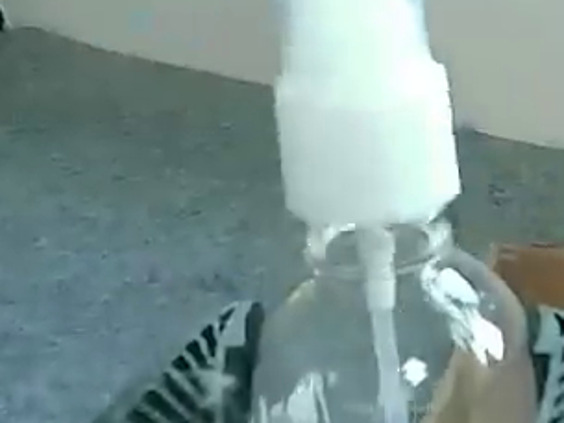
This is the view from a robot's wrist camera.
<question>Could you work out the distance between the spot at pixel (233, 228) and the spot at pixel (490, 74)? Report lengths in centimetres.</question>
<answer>Around 18.9 centimetres.</answer>
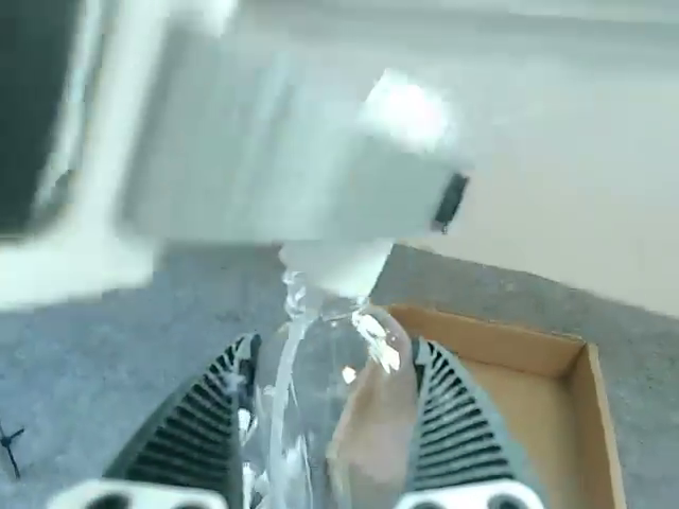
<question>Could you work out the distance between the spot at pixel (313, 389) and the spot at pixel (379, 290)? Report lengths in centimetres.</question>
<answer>Around 36.0 centimetres.</answer>
